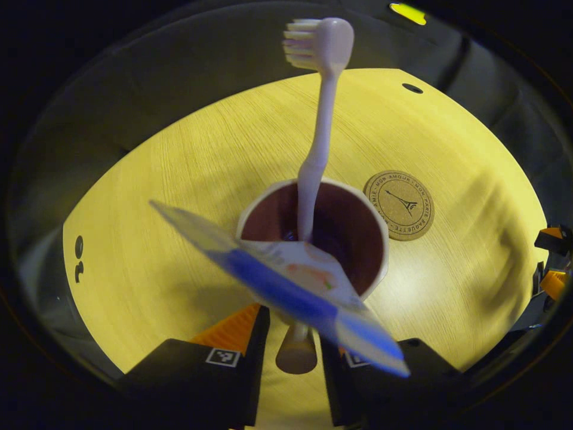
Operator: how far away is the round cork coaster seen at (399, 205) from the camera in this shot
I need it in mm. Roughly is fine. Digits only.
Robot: 190
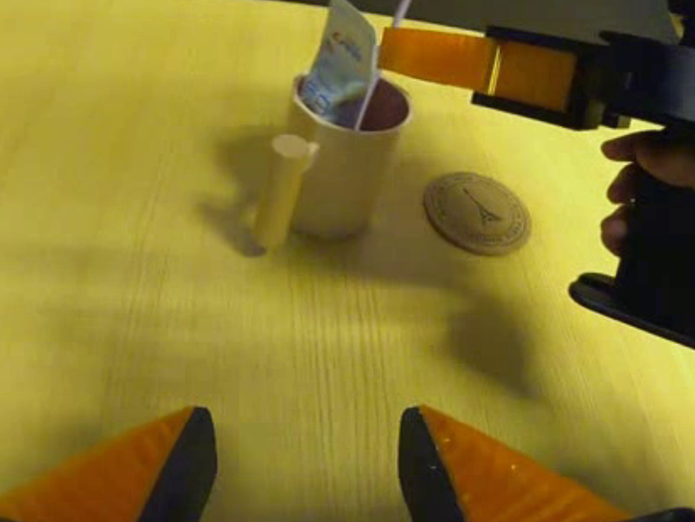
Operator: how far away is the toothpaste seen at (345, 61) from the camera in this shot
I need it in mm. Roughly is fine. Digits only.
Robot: 278
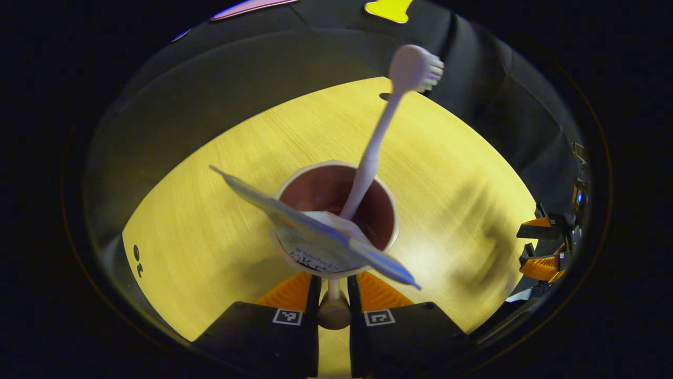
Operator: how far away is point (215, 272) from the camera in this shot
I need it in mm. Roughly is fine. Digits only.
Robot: 182
